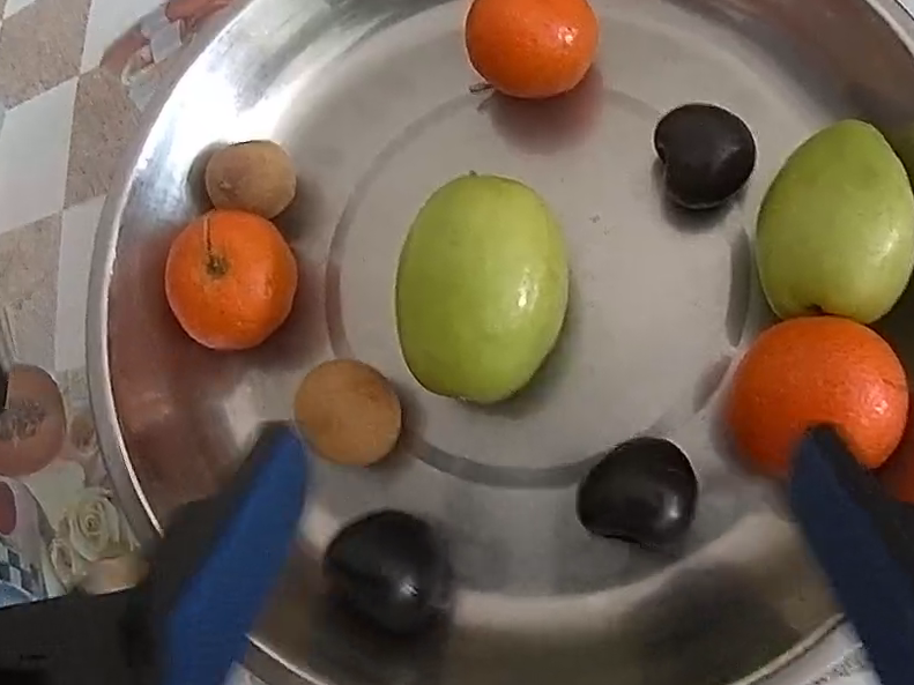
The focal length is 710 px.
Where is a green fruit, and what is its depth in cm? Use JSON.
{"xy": [480, 284], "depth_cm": 14.5}
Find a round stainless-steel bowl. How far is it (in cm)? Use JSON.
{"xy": [577, 649], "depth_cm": 14.1}
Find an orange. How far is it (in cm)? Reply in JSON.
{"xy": [820, 367], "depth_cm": 13.1}
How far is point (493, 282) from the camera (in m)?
0.145
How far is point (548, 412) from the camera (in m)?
0.170
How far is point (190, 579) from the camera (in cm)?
7.1
